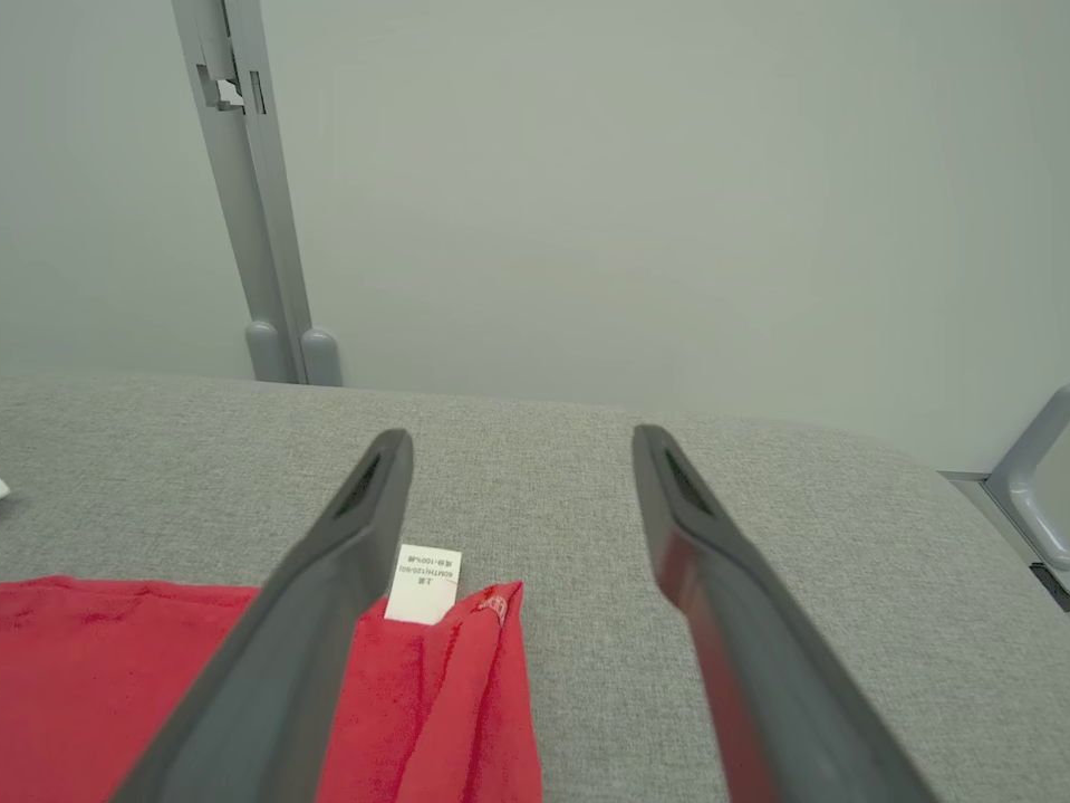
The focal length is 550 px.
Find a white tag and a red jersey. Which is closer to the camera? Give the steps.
White tag: at (426, 583), depth ~ 22.8 cm
Red jersey: at (65, 680), depth ~ 18.7 cm
Depths: 18.7 < 22.8
Answer: red jersey
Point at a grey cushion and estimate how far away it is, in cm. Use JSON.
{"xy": [791, 536], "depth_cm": 28.3}
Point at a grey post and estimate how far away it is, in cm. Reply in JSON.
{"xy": [246, 190], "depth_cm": 56.5}
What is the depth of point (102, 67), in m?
0.50
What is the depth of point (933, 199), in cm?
53.9
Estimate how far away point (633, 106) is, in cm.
49.4
